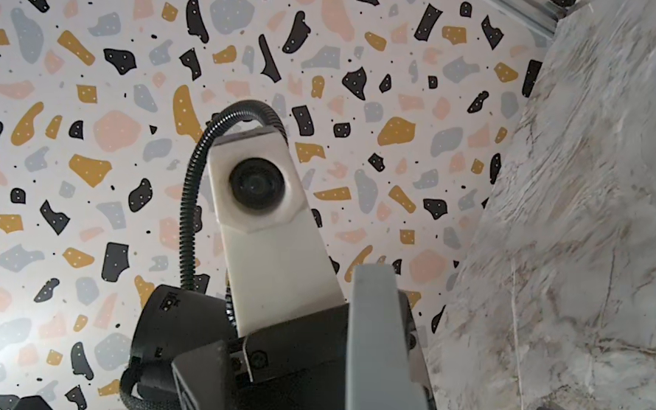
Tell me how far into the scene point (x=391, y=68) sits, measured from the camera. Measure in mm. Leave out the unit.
803
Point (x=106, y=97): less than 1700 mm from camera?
yes
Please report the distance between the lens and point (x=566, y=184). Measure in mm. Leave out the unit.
533
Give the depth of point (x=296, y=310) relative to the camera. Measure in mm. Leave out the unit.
210
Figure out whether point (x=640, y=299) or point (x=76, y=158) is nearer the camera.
point (x=640, y=299)
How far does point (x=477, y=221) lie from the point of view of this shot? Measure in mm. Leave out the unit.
810
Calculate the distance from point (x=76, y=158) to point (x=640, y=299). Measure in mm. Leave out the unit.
752
